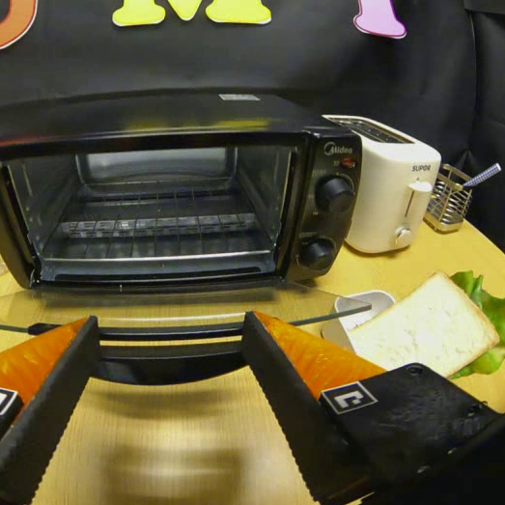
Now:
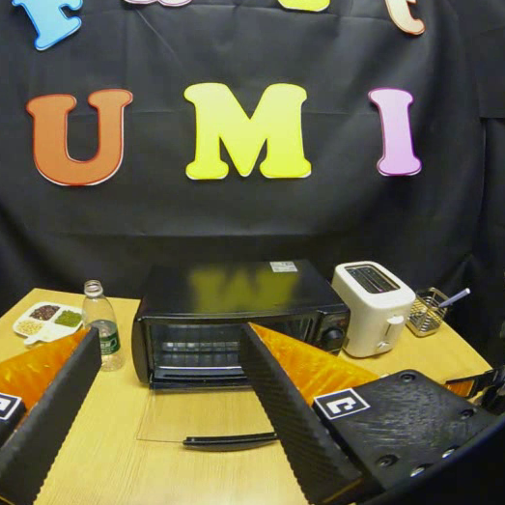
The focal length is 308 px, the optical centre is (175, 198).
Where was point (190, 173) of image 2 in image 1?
[118, 19]
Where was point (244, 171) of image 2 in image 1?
[186, 14]
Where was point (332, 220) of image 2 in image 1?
[303, 80]
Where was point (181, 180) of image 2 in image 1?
[106, 29]
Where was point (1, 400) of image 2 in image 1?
on the gripper
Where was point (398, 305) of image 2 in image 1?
[419, 163]
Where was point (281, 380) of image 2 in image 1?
on the gripper
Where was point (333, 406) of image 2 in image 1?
on the gripper
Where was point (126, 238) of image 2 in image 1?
[39, 108]
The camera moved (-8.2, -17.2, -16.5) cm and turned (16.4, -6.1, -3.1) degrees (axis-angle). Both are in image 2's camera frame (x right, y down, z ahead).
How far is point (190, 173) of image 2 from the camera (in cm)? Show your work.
In image 1: (118, 19)
Lens distortion: too large to triangulate
Estimated depth ≈ 80.7 cm
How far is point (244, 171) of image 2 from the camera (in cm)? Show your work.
In image 1: (186, 14)
Lens distortion: too large to triangulate
Estimated depth ≈ 80.5 cm
